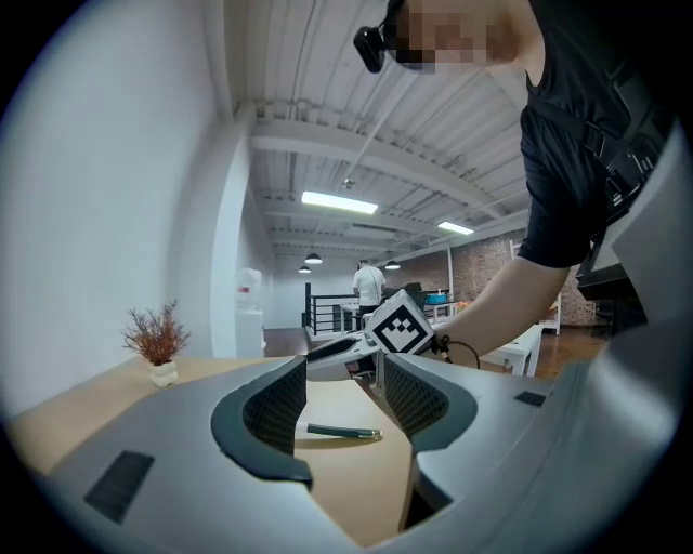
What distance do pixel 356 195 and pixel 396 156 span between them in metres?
1.890

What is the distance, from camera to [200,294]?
1.220 m

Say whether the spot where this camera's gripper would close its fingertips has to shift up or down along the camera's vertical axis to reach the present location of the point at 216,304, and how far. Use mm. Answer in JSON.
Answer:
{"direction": "down", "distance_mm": 231}

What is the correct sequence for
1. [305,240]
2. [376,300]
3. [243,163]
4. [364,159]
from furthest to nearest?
[305,240] → [376,300] → [364,159] → [243,163]

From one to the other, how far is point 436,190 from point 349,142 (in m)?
2.846

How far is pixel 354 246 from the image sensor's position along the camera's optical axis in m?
6.897

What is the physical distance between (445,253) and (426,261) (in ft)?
3.005

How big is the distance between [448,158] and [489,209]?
253.8cm

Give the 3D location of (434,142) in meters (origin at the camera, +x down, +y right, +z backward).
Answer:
(-2.564, 1.661, -2.371)

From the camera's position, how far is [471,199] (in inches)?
136.42

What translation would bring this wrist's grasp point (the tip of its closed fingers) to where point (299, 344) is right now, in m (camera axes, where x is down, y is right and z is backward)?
(1.924, -1.397, -4.311)

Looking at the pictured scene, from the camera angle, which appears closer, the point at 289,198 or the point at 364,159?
the point at 364,159

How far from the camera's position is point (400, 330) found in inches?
8.23

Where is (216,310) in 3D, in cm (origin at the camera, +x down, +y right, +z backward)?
(33.9, -132.5, -137.2)

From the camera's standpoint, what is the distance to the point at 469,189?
11.053 feet

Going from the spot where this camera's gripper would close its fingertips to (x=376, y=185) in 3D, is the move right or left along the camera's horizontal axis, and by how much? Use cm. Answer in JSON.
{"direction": "right", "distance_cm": 73.3}

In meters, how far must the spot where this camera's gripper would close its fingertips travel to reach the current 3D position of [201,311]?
1.781

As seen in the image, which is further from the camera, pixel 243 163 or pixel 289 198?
pixel 289 198

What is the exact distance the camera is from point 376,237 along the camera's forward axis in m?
6.604

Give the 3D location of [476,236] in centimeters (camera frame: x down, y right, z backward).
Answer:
(-159.8, 515.1, -541.8)

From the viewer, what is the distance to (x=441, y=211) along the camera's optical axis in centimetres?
492.0

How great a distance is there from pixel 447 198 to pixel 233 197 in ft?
16.941

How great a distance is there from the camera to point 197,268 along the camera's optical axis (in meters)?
1.216

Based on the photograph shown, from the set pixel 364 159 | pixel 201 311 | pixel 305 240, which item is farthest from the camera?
pixel 305 240

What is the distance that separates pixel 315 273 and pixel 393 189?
4549 millimetres

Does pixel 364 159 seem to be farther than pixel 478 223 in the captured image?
No

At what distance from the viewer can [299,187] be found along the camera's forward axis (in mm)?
3885
